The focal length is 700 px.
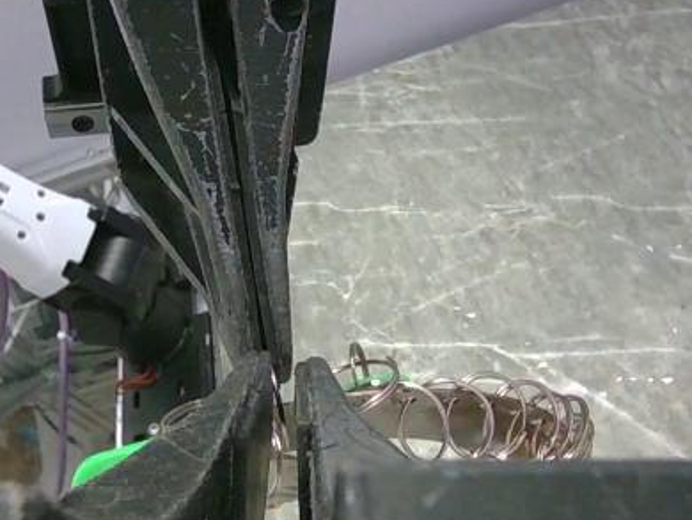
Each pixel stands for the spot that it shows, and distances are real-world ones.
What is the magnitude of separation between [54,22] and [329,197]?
0.489 meters

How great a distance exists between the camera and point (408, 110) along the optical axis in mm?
689

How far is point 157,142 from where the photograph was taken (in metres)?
0.169

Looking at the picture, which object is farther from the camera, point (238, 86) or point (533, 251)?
point (533, 251)

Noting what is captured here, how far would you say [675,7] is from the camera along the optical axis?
672 millimetres

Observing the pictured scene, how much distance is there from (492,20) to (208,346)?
18.11 inches

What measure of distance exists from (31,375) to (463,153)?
0.454 m

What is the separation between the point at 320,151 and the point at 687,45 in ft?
1.135

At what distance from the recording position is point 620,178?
0.583 metres

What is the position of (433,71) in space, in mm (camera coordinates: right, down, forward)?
(87, -188, 710)

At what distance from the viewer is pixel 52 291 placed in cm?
47.5

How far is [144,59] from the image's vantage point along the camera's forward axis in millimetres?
140

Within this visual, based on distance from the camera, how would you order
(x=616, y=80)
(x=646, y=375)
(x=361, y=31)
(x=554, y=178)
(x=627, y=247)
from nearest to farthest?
(x=646, y=375)
(x=627, y=247)
(x=554, y=178)
(x=616, y=80)
(x=361, y=31)

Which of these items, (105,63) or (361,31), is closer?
(105,63)

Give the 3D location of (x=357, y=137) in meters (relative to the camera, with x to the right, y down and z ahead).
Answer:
(0.011, -0.119, 0.689)

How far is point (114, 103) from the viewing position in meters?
0.175

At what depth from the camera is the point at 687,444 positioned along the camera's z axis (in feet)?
1.503

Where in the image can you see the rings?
[485, 416]
